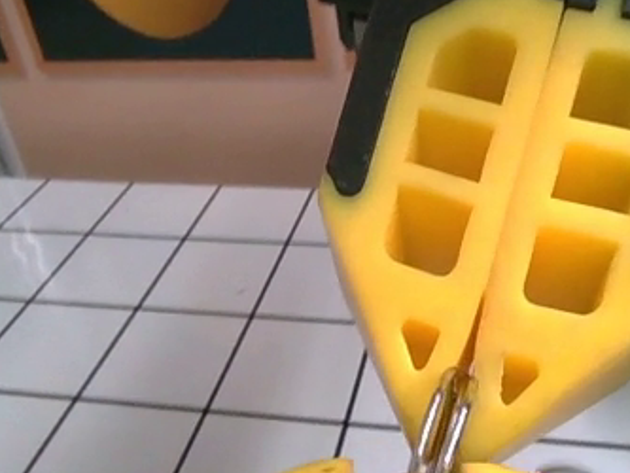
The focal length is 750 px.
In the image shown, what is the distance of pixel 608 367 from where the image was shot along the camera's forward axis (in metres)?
0.092

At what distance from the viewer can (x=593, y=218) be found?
0.094 metres

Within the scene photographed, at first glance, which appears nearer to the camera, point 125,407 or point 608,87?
point 608,87

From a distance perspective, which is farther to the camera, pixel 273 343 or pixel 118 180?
pixel 118 180

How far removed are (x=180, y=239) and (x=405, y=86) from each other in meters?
0.627

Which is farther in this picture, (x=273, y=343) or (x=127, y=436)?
(x=273, y=343)

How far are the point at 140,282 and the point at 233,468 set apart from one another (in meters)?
0.230

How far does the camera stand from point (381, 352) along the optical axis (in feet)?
0.323

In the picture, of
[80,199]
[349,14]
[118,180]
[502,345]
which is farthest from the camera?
[118,180]

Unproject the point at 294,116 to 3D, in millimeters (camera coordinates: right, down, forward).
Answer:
(-21, -126, 792)

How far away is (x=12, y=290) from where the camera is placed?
68.2 centimetres

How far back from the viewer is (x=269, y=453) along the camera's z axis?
19.39 inches

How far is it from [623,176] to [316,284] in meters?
0.539

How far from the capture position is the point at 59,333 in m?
0.623

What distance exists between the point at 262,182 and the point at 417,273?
75.1cm

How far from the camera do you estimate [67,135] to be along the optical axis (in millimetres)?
888

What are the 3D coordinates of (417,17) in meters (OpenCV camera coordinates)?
(0.014, -0.031, 0.103)

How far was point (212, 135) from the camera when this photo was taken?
830mm

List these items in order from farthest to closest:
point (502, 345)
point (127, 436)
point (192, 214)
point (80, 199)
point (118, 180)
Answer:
point (118, 180) > point (80, 199) > point (192, 214) > point (127, 436) > point (502, 345)

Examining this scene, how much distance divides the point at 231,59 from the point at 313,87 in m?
0.089

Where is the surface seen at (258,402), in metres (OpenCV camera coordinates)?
(-0.038, 0.115, 0.530)

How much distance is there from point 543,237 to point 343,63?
0.675 meters

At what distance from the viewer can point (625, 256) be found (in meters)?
0.092
